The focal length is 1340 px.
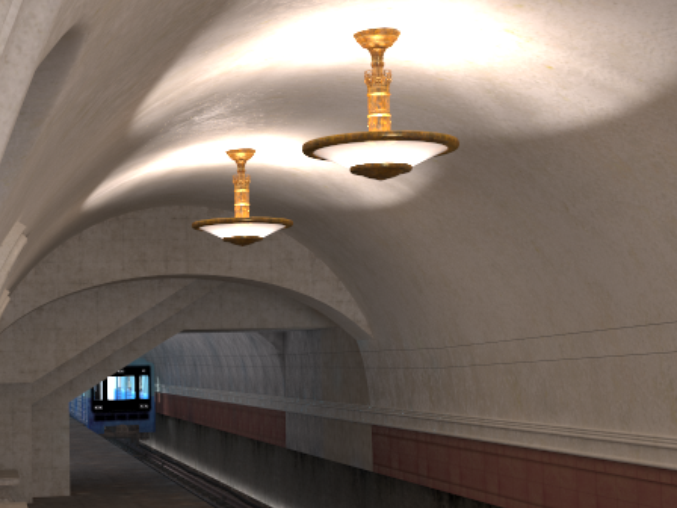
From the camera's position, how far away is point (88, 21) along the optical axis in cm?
365

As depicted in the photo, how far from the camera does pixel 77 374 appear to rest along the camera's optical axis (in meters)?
19.0

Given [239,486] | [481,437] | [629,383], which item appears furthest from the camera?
[239,486]

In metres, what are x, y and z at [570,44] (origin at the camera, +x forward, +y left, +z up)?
(8.39, -1.44, 1.30)

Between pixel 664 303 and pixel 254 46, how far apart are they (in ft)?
13.5

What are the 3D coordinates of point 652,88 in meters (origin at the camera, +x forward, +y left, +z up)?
(8.48, -1.96, 1.04)

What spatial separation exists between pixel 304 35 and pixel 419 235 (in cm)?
615

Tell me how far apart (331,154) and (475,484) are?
7.62 m

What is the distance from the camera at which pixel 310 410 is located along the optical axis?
22.8 meters

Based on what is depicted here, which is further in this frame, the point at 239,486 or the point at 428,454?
the point at 239,486

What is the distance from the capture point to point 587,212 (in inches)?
424

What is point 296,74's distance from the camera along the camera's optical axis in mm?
9799

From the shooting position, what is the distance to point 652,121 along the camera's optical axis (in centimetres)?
889

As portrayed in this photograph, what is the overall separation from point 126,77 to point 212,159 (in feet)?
24.7

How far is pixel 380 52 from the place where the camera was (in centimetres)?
863

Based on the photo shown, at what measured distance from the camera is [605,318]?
1156cm

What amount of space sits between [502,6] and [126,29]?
374 centimetres

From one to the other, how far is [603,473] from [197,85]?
217 inches

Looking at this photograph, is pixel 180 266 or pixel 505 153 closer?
pixel 505 153

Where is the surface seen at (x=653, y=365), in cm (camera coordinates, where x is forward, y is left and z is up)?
(1099, -254, -90)

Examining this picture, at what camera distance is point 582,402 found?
12.4 metres

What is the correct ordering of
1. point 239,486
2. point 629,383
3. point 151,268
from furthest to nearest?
point 239,486 > point 151,268 > point 629,383

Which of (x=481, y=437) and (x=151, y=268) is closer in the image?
(x=481, y=437)
